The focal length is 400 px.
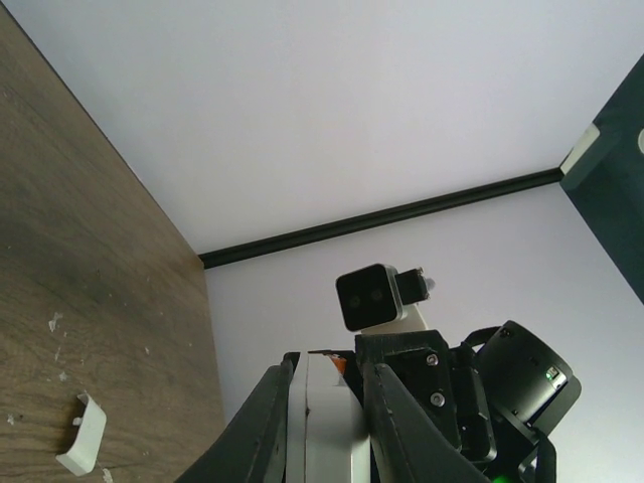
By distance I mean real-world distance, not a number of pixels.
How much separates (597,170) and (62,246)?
3.077 m

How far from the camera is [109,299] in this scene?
1.416ft

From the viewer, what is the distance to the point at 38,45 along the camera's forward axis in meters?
0.443

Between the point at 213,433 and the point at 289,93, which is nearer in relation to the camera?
the point at 289,93

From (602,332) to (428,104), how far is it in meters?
0.627

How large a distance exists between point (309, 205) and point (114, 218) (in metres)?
0.447

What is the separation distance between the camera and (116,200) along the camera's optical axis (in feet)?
1.690

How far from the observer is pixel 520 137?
2.833 ft

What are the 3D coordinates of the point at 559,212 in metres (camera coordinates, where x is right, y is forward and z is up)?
(0.592, 0.990, 0.081)

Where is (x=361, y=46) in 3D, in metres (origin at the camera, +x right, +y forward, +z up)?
(0.051, 0.563, 0.285)

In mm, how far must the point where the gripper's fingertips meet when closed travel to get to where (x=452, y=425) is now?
121

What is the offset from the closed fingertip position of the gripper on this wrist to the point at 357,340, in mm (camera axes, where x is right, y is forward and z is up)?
(14, 84, -9)

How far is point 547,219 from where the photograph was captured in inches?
38.62

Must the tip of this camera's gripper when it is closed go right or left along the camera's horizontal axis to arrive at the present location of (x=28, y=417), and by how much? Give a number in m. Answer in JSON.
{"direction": "left", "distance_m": 0.211}

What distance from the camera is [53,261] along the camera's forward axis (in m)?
0.350

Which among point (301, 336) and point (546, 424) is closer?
point (546, 424)

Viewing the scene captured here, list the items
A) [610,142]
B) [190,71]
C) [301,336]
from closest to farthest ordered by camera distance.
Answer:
[190,71] → [301,336] → [610,142]

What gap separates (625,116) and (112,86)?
2.765 meters

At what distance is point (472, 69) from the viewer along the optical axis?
66.1cm

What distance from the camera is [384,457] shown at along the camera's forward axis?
2.18 inches

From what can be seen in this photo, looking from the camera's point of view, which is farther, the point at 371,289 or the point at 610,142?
the point at 610,142

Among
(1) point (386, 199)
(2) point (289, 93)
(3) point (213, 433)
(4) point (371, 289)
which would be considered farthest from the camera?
(1) point (386, 199)

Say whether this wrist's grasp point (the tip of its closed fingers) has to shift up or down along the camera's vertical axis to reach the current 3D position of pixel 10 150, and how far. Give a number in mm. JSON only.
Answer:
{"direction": "up", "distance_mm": 115}

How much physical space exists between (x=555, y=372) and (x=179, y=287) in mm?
588

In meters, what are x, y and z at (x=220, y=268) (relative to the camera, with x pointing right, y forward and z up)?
(-0.252, 0.944, -0.056)

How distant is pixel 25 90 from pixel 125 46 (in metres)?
0.140

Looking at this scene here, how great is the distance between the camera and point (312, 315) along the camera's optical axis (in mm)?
882
